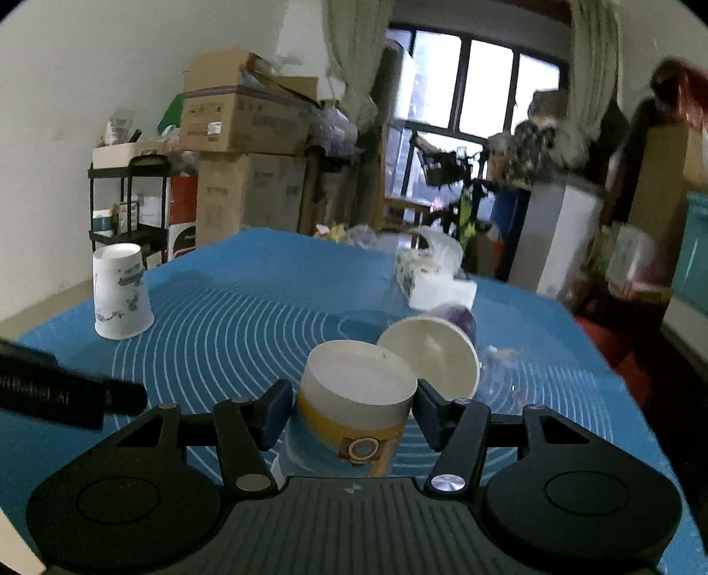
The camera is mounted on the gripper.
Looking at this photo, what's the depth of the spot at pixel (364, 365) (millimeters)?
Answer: 128 mm
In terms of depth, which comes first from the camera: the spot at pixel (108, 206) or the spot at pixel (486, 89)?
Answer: the spot at pixel (108, 206)
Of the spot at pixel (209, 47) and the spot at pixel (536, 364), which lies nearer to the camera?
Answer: the spot at pixel (536, 364)
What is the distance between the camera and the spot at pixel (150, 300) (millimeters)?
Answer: 326 mm
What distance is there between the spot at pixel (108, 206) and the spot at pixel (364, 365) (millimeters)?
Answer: 1404 mm
